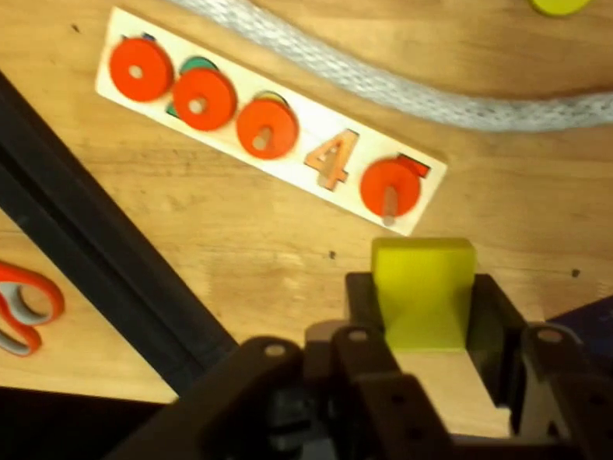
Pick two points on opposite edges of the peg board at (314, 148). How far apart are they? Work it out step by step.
Actual size ≈ 21.7 cm
Edges: (103, 48), (430, 203)
Size in pixels = √((430 − 103)² + (203 − 48)²) = 362 px
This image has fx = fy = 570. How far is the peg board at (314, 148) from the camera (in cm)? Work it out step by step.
Depth = focal length × actual size ÷ size in pixels = 570 × 21.7 ÷ 362 = 34.2 cm
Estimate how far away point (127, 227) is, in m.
0.401
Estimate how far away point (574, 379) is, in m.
0.104
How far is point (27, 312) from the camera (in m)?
0.445
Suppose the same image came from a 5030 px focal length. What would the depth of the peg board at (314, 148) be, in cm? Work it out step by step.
Depth = focal length × actual size ÷ size in pixels = 5030 × 21.7 ÷ 362 = 301.5 cm
